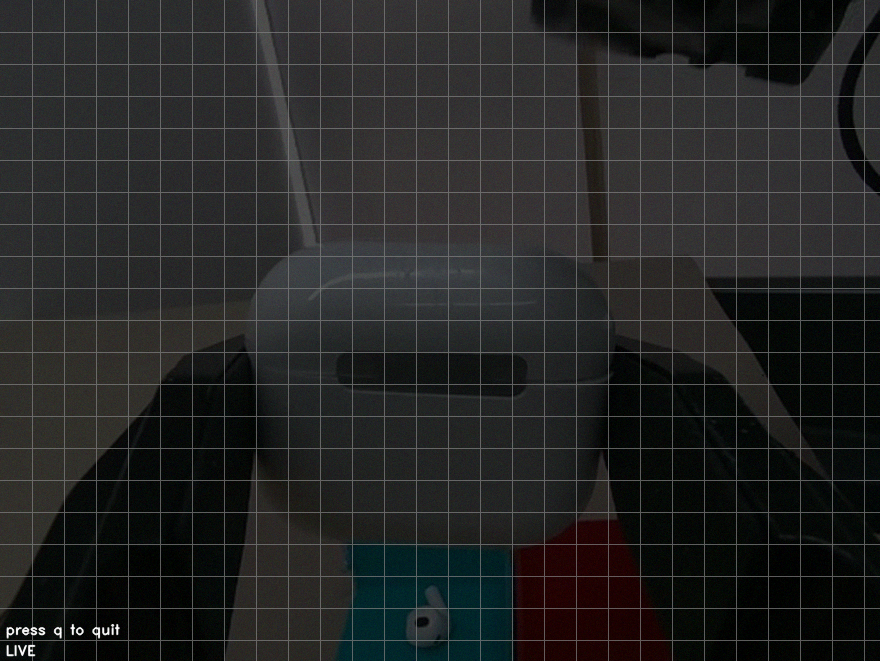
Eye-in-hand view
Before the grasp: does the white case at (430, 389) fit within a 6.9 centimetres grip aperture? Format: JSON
{"result": true}
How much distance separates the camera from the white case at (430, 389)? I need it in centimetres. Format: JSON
{"result_cm": 8.6}
